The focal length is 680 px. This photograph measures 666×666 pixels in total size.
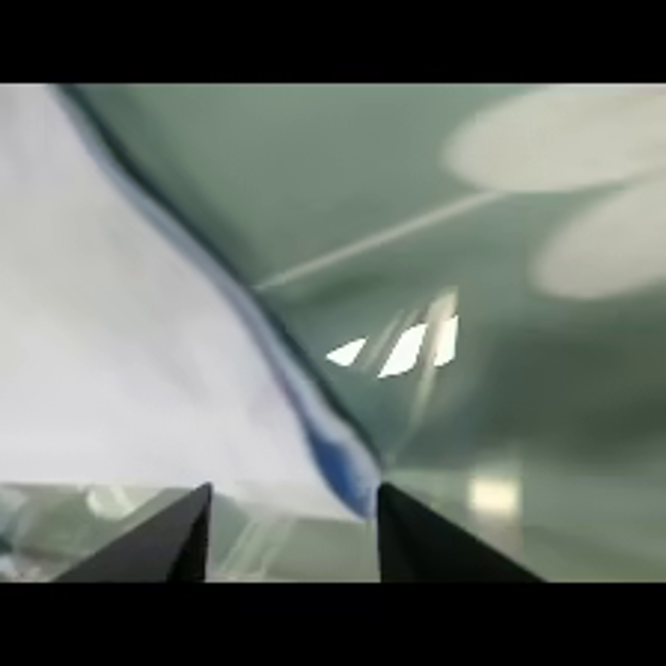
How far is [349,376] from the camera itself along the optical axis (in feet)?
0.517

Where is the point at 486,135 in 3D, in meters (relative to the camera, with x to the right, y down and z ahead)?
(0.029, -0.035, 0.102)

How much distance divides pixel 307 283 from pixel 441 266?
0.031m

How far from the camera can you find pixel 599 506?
5.81 inches

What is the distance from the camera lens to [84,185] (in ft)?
0.508

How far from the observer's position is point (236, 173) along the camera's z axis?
0.430 ft

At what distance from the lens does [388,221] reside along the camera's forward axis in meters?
0.122

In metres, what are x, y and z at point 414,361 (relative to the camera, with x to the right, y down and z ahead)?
(0.027, -0.002, 0.144)

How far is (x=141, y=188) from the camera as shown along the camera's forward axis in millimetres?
147

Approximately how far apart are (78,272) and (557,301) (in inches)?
4.76

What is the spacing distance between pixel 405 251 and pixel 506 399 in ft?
0.127

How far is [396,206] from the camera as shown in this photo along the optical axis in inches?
4.68

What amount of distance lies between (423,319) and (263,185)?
0.133 feet

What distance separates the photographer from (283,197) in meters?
0.130

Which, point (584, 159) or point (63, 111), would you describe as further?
point (63, 111)

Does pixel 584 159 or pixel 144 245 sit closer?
pixel 584 159

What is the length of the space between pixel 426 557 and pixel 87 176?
0.372ft

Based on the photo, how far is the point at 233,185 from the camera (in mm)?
134

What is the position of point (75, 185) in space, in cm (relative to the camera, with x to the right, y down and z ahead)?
(-4.9, -4.2, 15.6)

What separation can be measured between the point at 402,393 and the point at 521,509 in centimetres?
4.1
